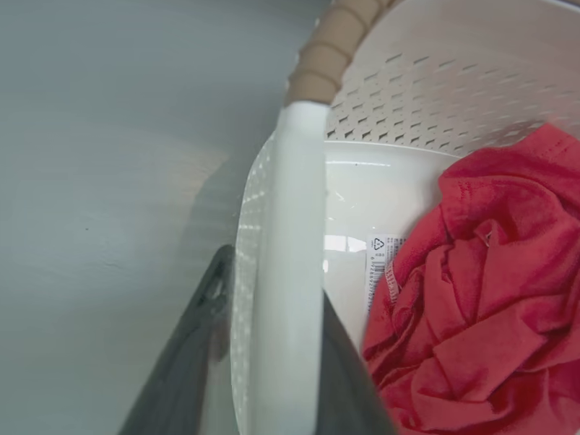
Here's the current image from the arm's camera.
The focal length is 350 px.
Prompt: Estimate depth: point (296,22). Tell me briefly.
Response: Point (296,22) is at a depth of 10 inches.

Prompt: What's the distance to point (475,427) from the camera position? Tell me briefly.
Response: The camera's distance to point (475,427) comes out to 7 inches.

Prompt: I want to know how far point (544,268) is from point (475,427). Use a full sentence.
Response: Taking depth into account, point (544,268) and point (475,427) are 3 inches apart.

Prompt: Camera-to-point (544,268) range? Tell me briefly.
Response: The z-distance from the camera to point (544,268) is 7 inches.

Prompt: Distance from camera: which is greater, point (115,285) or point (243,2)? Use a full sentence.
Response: Between point (115,285) and point (243,2), the object deeper in the scene is point (243,2).

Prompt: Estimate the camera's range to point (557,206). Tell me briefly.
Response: The camera's distance to point (557,206) comes out to 8 inches.

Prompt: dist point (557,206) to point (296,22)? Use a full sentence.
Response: The direct distance between point (557,206) and point (296,22) works out to 8 inches.

